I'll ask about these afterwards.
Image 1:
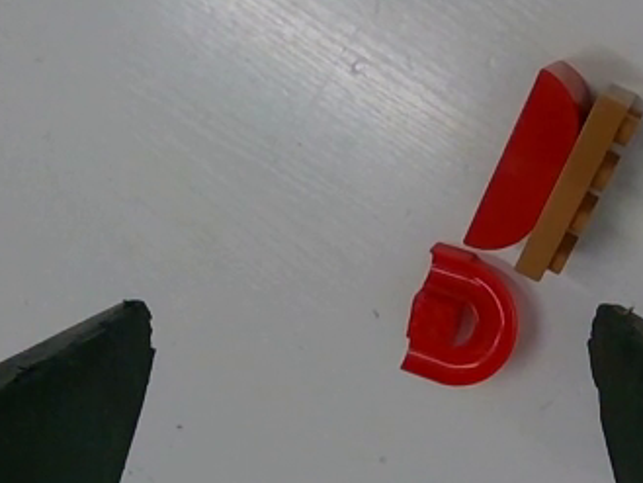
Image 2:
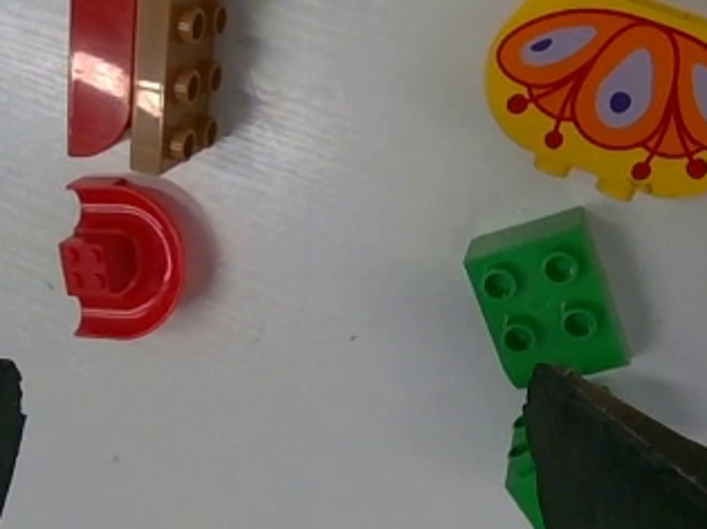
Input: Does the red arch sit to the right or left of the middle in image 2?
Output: left
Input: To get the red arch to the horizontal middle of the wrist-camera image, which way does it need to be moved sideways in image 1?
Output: left
